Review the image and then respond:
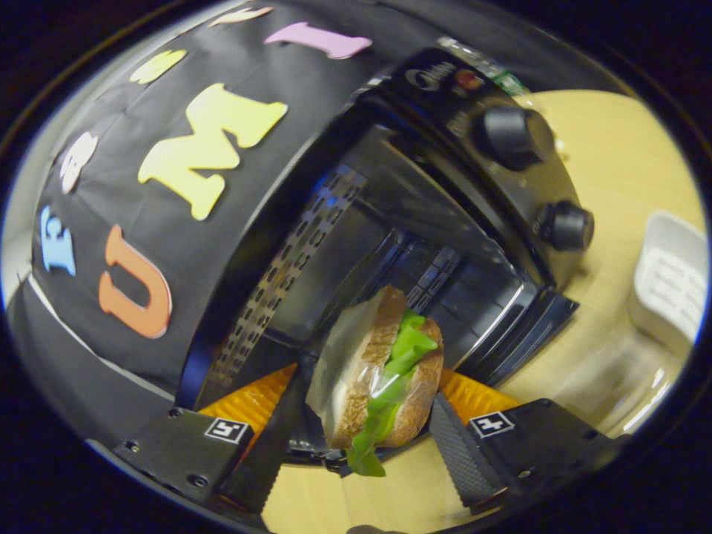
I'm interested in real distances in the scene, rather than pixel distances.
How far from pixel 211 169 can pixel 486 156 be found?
54.0 centimetres

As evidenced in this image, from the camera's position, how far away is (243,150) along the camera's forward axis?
16.19 inches

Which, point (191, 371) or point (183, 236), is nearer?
point (191, 371)

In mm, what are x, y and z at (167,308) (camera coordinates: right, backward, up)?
(-490, -466, -120)

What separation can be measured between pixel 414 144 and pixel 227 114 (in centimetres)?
53.3

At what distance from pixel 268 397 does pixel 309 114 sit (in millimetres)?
542

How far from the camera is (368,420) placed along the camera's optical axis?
0.085 metres

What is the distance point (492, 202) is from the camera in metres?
0.094

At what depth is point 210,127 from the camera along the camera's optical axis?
36.6 centimetres

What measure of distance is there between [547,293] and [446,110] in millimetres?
139

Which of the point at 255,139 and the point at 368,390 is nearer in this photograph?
the point at 368,390

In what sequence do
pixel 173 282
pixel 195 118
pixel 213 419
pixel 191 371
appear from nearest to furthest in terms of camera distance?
pixel 213 419 → pixel 191 371 → pixel 195 118 → pixel 173 282

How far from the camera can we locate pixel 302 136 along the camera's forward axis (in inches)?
16.49

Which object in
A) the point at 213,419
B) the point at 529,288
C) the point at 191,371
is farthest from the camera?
the point at 529,288

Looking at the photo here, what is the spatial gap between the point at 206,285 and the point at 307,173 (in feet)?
1.711

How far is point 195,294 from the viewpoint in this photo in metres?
0.474

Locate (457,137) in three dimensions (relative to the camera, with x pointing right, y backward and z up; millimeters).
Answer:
(39, -72, 56)

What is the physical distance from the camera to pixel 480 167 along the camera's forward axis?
79 mm

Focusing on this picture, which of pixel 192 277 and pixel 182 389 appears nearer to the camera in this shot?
pixel 182 389

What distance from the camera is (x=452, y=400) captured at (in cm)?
9.1

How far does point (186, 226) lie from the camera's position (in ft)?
1.474

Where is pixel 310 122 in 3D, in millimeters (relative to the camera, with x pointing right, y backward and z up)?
(-94, -410, 349)
